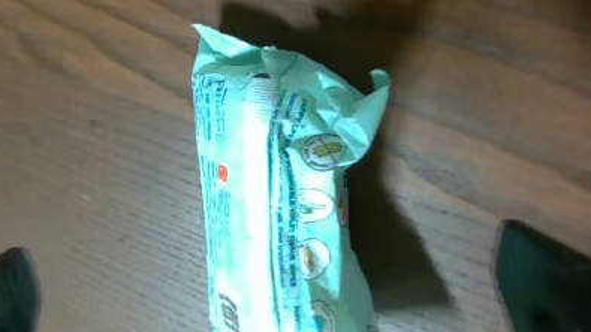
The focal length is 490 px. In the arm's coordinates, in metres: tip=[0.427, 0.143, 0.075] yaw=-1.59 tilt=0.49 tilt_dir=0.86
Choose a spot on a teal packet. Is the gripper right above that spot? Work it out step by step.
Teal packet: at (286, 121)
Spot straight below the gripper: (309, 207)
Offset right in the image: about -0.007 m
Offset up in the image: about 0.024 m
Image right, in the arm's axes = (cos(yaw), sin(yaw)) = (cos(-1.59), sin(-1.59)) = (-0.019, -1.000)
Image up, in the arm's axes = (-sin(yaw), cos(yaw)) = (1.000, -0.019)
Move = offset right * image right + offset up * image up = -0.007 * (-0.019, -1.000) + 0.024 * (1.000, -0.019) = (0.024, 0.007) m
Goal = tip + move = (0.427, 0.143) + (0.024, 0.007) = (0.451, 0.150) m
Length of the move = sqrt(0.024^2 + 0.007^2) = 0.025 m
Lined up (within 0.02 m)? 0.025 >= 0.02, so no
